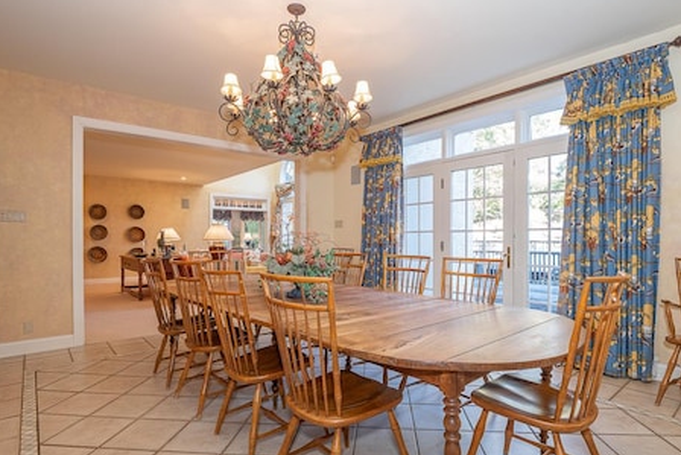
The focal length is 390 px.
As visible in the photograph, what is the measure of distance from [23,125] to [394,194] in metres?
3.76

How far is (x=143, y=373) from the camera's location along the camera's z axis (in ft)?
10.4

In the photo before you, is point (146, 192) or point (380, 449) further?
point (146, 192)

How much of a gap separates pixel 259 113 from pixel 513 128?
2596 millimetres

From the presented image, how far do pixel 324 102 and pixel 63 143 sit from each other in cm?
301

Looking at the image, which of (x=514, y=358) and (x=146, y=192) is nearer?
(x=514, y=358)

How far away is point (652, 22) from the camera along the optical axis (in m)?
2.79

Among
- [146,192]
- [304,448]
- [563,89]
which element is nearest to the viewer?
[304,448]

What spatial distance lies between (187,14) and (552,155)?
313 cm

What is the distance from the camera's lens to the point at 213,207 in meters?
10.8

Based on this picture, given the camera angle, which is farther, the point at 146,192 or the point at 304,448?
the point at 146,192

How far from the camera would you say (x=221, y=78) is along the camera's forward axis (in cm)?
382

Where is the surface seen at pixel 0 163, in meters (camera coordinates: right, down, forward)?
(-3.06, -0.57, 3.66)

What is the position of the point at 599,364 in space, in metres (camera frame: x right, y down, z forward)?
(0.93, 0.49, 1.36)

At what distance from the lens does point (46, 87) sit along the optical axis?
12.8ft

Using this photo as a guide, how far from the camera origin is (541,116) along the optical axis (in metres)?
3.68

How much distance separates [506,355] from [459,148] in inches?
133

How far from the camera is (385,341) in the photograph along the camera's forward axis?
5.03 ft

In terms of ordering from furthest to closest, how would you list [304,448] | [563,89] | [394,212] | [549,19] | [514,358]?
[394,212] > [563,89] > [549,19] > [304,448] > [514,358]

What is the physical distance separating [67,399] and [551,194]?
4099 millimetres

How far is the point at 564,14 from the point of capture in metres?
2.71

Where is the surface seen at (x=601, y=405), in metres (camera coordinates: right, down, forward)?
(1.68, 1.15, 2.44)

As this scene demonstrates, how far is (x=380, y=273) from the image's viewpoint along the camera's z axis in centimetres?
483
